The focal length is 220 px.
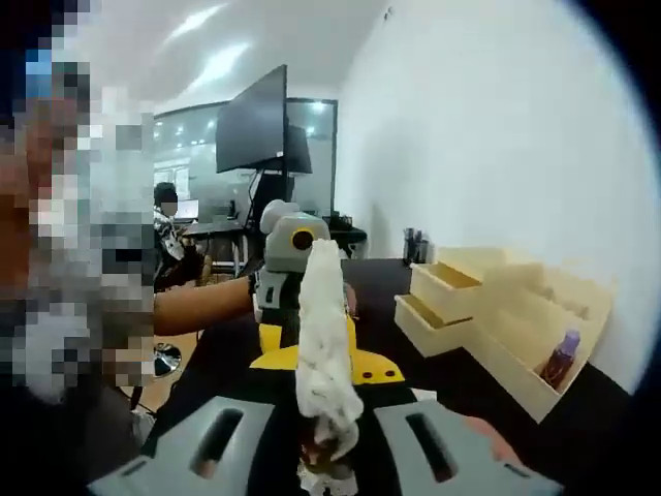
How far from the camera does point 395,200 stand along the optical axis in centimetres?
110.1

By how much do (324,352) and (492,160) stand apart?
65.2cm

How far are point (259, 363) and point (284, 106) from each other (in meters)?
0.744

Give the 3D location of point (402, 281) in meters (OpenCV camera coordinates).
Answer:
(0.222, 0.100, 0.624)

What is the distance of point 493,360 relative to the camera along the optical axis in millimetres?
224

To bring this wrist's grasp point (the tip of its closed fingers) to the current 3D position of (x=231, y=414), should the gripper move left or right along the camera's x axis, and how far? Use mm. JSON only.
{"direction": "left", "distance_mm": 41}

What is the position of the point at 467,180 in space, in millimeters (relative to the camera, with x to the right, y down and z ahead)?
(439, -213, 566)

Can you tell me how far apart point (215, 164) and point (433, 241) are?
2.656 metres

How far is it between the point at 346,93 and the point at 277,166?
4.925ft

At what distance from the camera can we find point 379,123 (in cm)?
121.7

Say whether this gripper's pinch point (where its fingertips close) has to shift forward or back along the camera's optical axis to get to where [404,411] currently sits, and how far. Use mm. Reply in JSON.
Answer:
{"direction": "back", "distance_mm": 75}

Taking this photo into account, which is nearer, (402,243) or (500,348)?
(500,348)

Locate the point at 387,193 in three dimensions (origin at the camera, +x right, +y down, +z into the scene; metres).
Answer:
(0.339, -0.306, 1.183)

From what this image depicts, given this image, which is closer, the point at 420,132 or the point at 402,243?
the point at 420,132

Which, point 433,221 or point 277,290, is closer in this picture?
point 277,290

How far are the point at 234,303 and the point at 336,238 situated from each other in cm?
120.4

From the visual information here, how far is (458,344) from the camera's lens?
0.296 metres

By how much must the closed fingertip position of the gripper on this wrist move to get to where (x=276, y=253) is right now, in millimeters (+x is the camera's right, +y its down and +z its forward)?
(-68, -49, 109)

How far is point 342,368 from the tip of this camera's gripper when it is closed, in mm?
62

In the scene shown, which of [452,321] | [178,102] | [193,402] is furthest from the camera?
[178,102]

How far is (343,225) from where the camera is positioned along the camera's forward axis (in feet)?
5.210

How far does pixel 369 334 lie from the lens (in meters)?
0.365

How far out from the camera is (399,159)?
3.356ft

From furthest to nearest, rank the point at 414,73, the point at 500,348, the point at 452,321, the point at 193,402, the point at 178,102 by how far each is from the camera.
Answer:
1. the point at 178,102
2. the point at 414,73
3. the point at 452,321
4. the point at 500,348
5. the point at 193,402

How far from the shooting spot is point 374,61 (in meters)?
1.149

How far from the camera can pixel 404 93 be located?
0.871 metres

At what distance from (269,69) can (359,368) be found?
2.627 m
